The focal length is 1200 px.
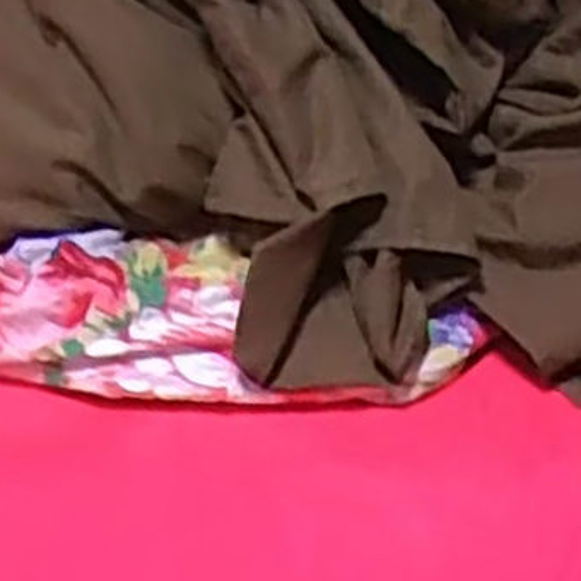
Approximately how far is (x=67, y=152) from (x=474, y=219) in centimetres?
23.7

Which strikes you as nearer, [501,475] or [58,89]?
[501,475]

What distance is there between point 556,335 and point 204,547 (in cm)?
22.3

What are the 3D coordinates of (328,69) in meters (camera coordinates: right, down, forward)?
(0.022, -0.126, 0.681)

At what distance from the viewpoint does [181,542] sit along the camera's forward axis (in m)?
0.624

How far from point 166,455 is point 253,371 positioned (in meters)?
0.065

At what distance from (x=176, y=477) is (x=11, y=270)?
16.4cm

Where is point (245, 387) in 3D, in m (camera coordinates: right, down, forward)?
(-0.024, 0.052, 0.666)

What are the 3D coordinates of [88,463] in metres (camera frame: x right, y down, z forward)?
(-0.106, 0.091, 0.654)

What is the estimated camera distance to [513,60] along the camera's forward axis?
713mm

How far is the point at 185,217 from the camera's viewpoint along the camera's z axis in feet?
2.398

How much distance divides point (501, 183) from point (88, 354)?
10.06 inches

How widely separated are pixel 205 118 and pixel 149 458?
19.6 cm

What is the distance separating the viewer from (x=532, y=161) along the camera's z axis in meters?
0.693

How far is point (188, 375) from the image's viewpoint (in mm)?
675

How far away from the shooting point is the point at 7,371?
698 mm

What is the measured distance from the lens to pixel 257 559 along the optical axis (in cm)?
61.9

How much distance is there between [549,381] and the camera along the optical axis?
67.5 centimetres

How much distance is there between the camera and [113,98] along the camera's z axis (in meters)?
0.716
